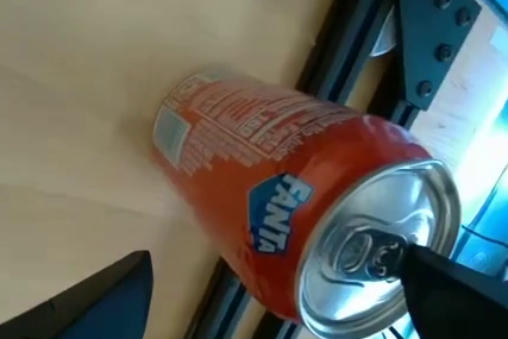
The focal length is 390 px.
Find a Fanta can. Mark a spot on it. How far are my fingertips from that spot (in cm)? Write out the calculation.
Where the fingertips would meet: pixel (273, 274), depth ~ 10.9 cm
Fanta can: pixel (298, 227), depth ~ 9.2 cm
Forward = object depth - fingertip depth = 9.2 - 10.9 = -1.7 cm
Right of the fingertips ~ 0.4 cm
Down from the fingertips ~ -1.4 cm
Total distance = sqrt(forward**2 + right**2 + down**2) = sqrt((-1.7)**2 + 0.4**2 + (-1.4)**2) = 2.2 cm
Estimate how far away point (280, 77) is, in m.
0.193
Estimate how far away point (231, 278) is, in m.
0.224
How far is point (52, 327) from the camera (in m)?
0.064
